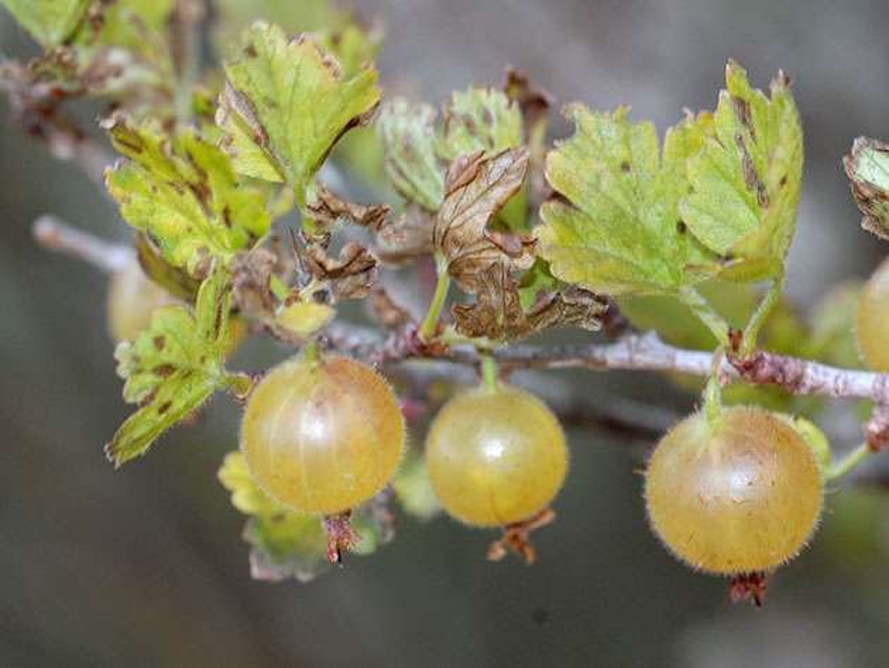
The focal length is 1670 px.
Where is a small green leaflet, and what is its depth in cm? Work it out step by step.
Position in the image: (748, 180)
Edge pixels: (740, 278), (745, 72)
Span in the image = √((745 − 740)² + (278 − 72)²) = 206 px
Actual span ≈ 1.1 cm
Depth = focal length × actual span ÷ span in the image = 1670 × 1.1 ÷ 206 = 8.9 cm
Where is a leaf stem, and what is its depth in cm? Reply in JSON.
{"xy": [436, 300], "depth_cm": 9.7}
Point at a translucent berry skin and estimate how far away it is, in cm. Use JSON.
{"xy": [734, 492], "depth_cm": 9.2}
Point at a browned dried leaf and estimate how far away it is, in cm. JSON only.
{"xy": [511, 315], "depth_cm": 9.5}
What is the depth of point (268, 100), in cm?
9.3
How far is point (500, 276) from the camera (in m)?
0.09
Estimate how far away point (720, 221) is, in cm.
9.3
